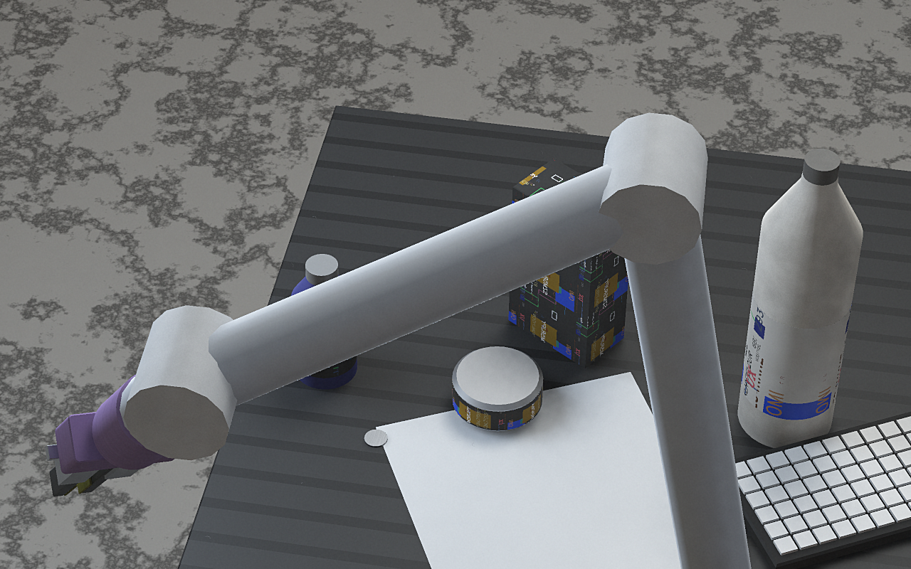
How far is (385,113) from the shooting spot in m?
2.526

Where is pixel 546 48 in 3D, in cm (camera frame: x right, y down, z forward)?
(15.9, -41.3, 411.0)

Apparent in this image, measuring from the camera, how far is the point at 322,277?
2141 mm

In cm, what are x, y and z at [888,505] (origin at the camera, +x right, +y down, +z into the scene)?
(38.6, 19.7, 209.2)

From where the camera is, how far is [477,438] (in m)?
2.172

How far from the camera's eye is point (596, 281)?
2.172m

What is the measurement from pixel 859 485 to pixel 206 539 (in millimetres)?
587

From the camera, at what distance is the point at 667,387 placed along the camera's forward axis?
148.9cm

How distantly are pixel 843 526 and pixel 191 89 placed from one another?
217.2 cm

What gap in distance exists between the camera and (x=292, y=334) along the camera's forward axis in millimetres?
1371

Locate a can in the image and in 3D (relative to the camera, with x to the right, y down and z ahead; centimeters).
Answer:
(497, 388), at (3.9, 9.6, 217.1)

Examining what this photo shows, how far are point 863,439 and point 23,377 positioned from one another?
1.690 m

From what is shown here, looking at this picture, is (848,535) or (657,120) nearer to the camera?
(657,120)

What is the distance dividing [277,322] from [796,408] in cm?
86.3

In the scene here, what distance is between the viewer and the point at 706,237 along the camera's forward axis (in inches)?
93.78

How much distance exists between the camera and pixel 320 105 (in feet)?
13.083

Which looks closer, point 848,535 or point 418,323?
point 418,323

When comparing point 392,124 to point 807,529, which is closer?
point 807,529
